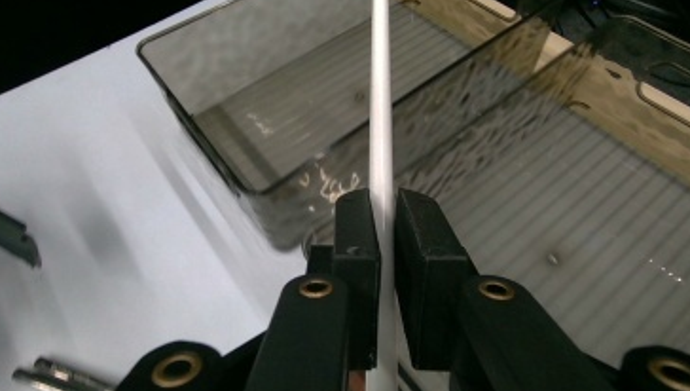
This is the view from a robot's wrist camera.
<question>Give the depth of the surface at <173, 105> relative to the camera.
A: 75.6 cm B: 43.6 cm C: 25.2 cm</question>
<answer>C</answer>
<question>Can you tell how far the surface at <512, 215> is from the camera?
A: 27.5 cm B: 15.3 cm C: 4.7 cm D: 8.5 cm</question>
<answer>A</answer>
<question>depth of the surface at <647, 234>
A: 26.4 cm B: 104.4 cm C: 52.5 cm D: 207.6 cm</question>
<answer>A</answer>
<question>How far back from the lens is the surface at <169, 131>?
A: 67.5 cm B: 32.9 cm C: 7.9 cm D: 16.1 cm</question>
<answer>B</answer>
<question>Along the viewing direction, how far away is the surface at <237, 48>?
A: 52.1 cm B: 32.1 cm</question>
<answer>B</answer>
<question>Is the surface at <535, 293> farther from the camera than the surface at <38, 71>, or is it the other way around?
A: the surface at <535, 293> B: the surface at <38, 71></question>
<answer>B</answer>
